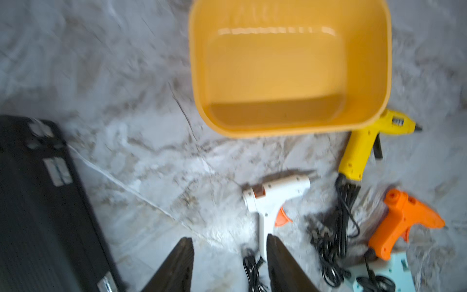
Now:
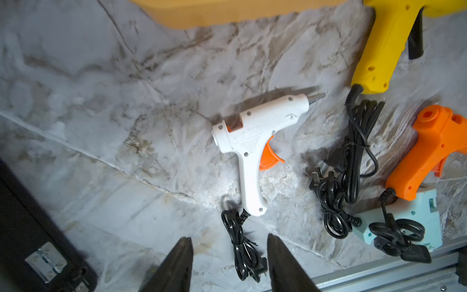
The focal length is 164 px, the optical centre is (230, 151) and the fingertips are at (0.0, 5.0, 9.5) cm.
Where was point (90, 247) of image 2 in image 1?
[133, 279]
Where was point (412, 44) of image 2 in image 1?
[375, 150]
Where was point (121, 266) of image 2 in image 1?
out of view
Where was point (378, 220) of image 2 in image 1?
[363, 274]
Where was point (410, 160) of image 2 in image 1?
[384, 227]
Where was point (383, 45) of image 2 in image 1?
[356, 152]
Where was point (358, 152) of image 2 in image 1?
[345, 219]
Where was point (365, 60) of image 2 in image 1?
[346, 158]
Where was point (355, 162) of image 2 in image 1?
[343, 226]
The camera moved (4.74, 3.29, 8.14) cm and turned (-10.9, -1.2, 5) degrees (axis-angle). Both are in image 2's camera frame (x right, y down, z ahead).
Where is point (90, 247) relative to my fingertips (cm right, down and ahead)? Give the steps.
Match in image 1: (133, 279)
Lens distortion: small
With the camera's turn undone = (133, 279) rotated by (10.9, 1.2, -5) degrees = (157, 240)
Parallax in x = 157 - 90 = 67 px
Pixels from centre = 157 - 230 = -73 px
Depth = (focal length * move right - pixels from centre * move ahead) / parallax = (164 * 4.74 - (-73) * 8.14) / 67 = (777.36 - (-594.22)) / 67 = 1371.58 / 67 = 20.5 cm
Right of the camera ~ -17.6 cm
Down from the camera ~ 11.3 cm
Offset = (right, down, depth) - fingertips = (-17.6, 11.3, 20.5) - (0.0, 5.0, 9.5) = (-17.6, 6.3, 11.0) cm
Between the fingers? no
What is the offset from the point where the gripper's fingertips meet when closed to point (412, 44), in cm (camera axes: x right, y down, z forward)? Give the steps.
Match in image 1: (375, 150)
Lens distortion: small, but non-square pixels can throw off triangulation
Estimated depth ~ 17.0 cm
Right of the camera ~ 18.9 cm
Down from the camera ~ -10.5 cm
Offset = (right, down, depth) - fingertips = (18.9, -10.5, 17.0) - (0.0, 5.0, 9.5) = (18.9, -15.5, 7.5) cm
Between the fingers? no
